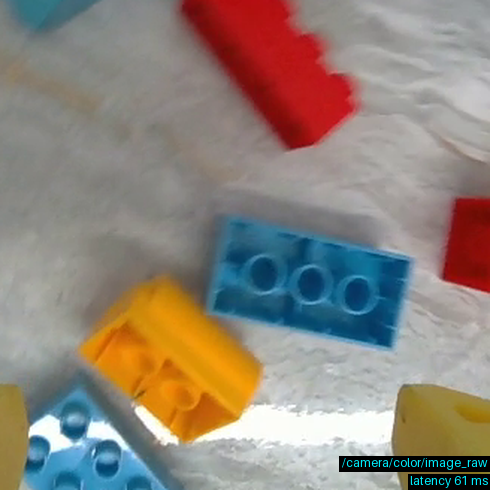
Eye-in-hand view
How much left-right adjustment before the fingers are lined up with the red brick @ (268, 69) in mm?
Right 18 millimeters
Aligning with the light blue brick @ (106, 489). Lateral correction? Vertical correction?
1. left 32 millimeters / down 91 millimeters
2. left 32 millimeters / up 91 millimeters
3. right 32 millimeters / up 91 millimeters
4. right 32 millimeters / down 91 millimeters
1. left 32 millimeters / down 91 millimeters
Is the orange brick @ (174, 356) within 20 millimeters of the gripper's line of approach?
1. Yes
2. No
2. No
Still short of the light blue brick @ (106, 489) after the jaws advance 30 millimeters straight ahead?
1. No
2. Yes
2. Yes
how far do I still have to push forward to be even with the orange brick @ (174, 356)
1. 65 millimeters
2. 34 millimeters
1. 65 millimeters
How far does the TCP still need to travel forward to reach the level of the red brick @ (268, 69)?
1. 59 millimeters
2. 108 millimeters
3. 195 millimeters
2. 108 millimeters
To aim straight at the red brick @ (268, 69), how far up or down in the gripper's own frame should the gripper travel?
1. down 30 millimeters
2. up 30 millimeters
2. up 30 millimeters
